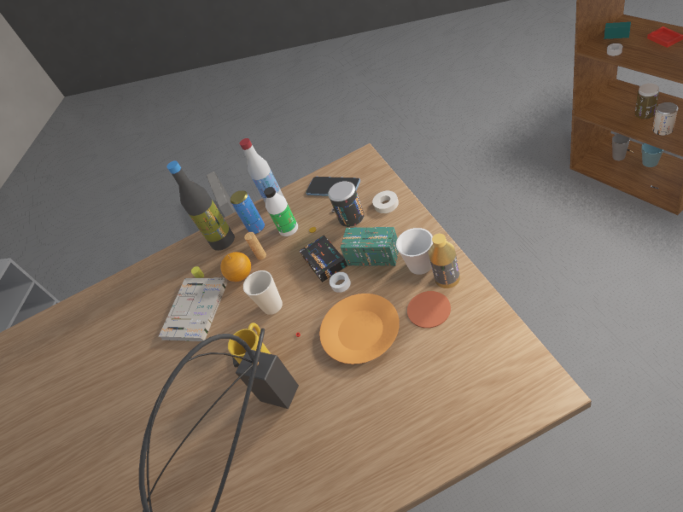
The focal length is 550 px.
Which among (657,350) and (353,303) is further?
(657,350)

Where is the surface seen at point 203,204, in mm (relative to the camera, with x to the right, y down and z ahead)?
(-372, -139, 1486)

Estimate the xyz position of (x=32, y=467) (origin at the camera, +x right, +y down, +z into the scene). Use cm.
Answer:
(-73.4, 50.1, 130.8)

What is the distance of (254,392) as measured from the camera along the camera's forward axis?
1.205 metres

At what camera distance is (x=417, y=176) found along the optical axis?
2.915 meters

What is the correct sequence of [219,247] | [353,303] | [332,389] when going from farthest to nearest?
1. [219,247]
2. [353,303]
3. [332,389]

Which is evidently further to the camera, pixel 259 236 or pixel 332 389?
pixel 259 236

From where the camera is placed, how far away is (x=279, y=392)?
117.2cm

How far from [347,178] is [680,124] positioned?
58.49 inches

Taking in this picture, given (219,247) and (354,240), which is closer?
(354,240)

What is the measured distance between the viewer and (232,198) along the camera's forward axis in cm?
153.0

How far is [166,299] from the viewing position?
1544 millimetres

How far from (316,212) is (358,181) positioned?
0.507 ft

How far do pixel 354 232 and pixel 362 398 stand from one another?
0.424 metres

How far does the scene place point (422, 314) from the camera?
1.272 meters

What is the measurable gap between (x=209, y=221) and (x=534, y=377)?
924mm

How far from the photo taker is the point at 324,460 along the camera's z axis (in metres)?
1.120

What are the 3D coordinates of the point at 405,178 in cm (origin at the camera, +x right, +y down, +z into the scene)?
(33.8, -41.1, 293.0)

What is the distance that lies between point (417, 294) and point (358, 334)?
16.9cm

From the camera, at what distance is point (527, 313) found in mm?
2224

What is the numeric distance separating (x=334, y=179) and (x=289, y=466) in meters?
0.849

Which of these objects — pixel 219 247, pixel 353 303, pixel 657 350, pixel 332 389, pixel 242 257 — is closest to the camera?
pixel 332 389

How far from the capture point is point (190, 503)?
1.140 m
